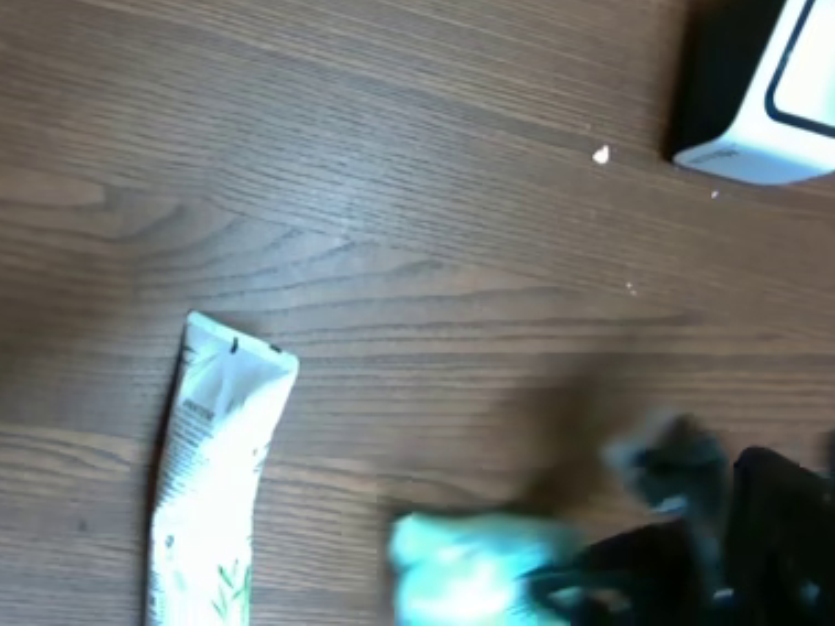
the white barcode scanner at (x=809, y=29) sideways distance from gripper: 25 cm right
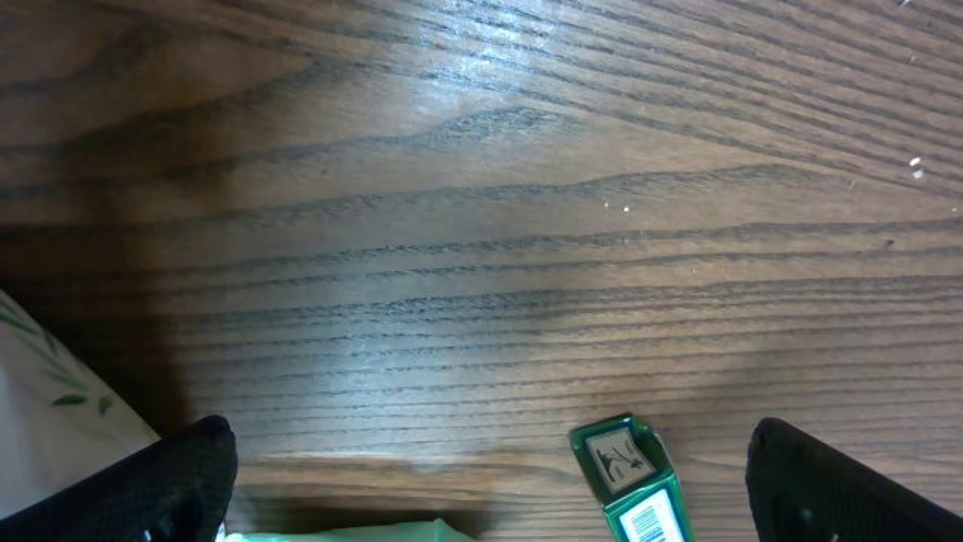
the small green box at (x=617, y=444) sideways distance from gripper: 5 cm right
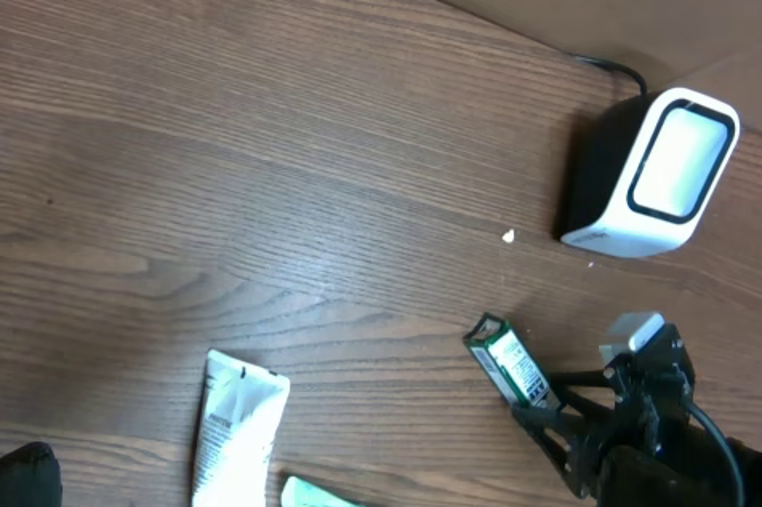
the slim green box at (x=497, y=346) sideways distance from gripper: 14 cm right
